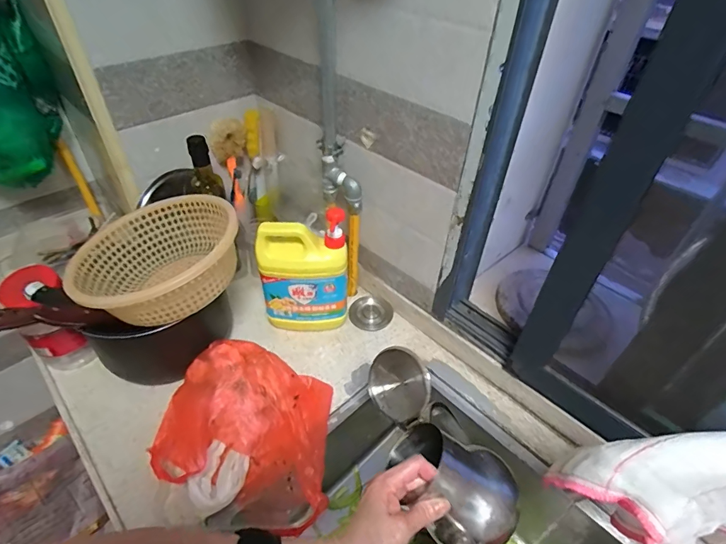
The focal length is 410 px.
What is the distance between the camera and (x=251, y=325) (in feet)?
2.534

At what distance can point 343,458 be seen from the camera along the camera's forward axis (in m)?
0.760

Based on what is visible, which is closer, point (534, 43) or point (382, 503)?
point (382, 503)

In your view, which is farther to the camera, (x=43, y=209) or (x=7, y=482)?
(x=7, y=482)

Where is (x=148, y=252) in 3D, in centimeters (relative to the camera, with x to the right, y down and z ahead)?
(-35.5, -3.2, 68.5)

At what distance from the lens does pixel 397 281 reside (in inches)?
31.69

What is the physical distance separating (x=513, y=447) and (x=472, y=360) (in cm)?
15.0

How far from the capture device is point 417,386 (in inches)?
19.55

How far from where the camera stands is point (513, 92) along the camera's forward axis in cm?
49.9

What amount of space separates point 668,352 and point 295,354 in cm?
54.5

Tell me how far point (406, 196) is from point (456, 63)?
9.03 inches

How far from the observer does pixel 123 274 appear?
66.1cm

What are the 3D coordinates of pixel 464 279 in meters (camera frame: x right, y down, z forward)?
(0.179, 0.013, 0.733)

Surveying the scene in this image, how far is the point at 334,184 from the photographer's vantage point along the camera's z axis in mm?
701

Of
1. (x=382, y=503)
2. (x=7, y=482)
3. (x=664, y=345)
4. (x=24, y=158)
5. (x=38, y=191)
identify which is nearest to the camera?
(x=382, y=503)

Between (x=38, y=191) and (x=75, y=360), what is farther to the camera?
(x=38, y=191)

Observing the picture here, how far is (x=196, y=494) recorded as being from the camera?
0.551 m

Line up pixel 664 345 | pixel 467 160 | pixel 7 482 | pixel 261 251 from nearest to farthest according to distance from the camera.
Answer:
pixel 664 345 < pixel 467 160 < pixel 261 251 < pixel 7 482

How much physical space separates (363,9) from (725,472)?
0.592 m

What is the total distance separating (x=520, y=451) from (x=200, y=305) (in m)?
0.521

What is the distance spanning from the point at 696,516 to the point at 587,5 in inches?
26.07

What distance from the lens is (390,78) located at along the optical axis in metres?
0.573

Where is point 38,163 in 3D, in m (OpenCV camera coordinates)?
(-0.584, -0.196, 0.744)
